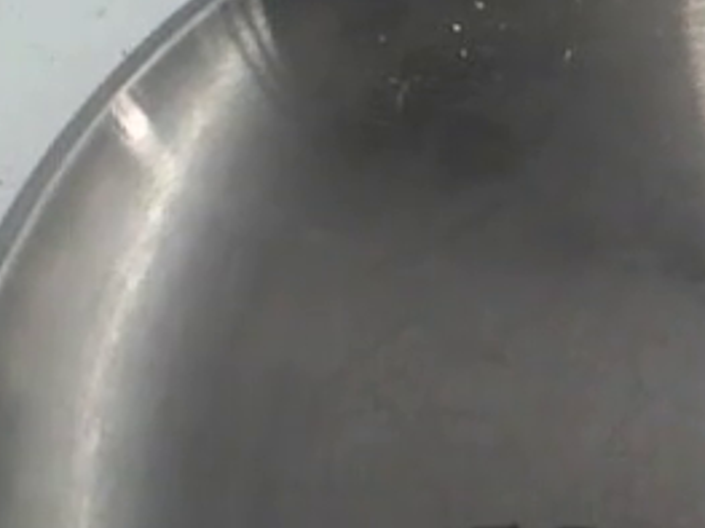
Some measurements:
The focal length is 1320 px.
[INFO] lens-to-point column 344, row 526 distance: 6.3 inches
[INFO] point column 151, row 183 distance from point column 532, row 325: 2.2 inches
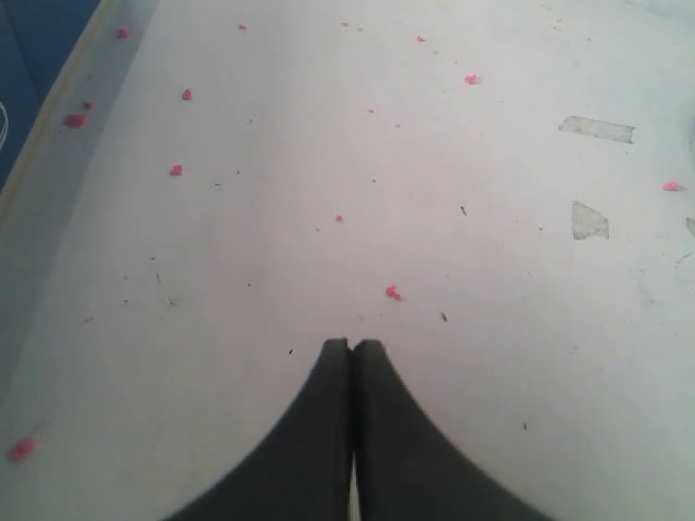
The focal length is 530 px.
[INFO] lens-to-point column 393, row 166 distance: 12.9 inches
[INFO] point column 641, row 315 distance from point column 68, row 204: 11.8 inches
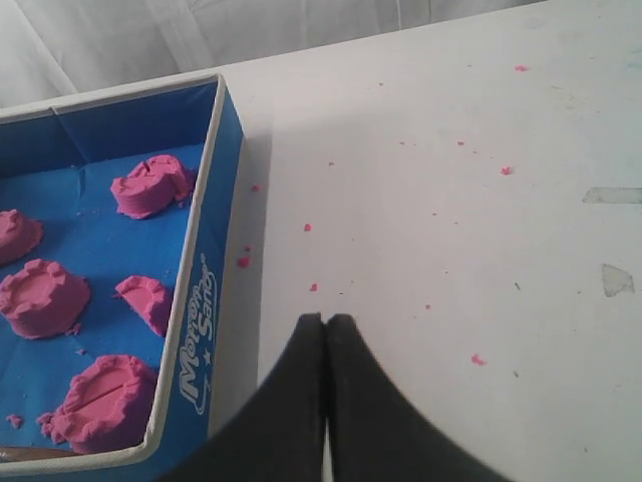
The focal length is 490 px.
[INFO] lens-to-point column 533, row 447 distance: 12.4 inches
[INFO] point column 355, row 261 distance from point column 208, row 301: 5.3 inches
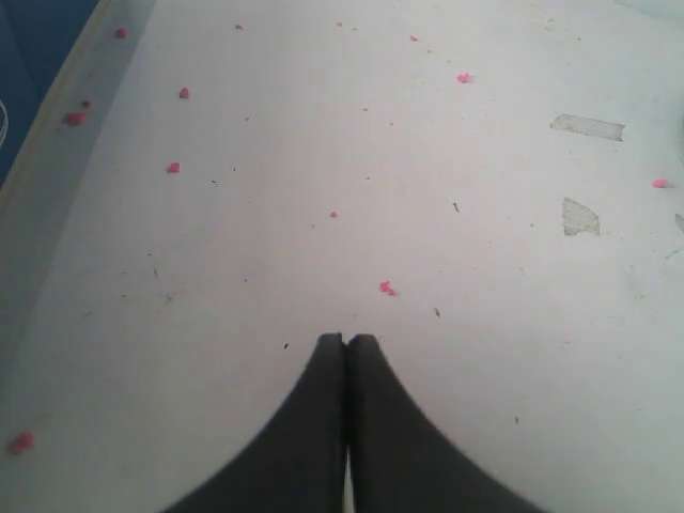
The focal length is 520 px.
[INFO] lens-to-point column 400, row 61 distance: 16.0 inches
[INFO] point column 527, row 144 distance from point column 154, row 454: 11.2 inches
